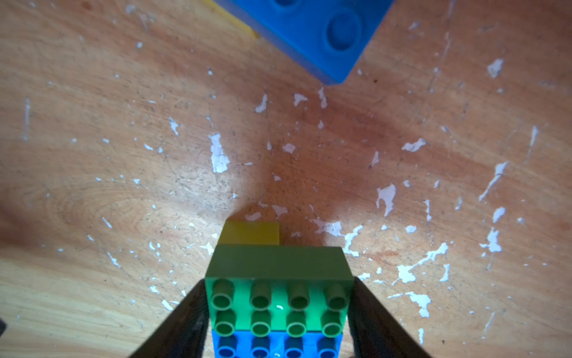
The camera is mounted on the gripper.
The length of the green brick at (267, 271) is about 62 mm.
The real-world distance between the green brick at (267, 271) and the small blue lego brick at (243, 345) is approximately 39 mm.
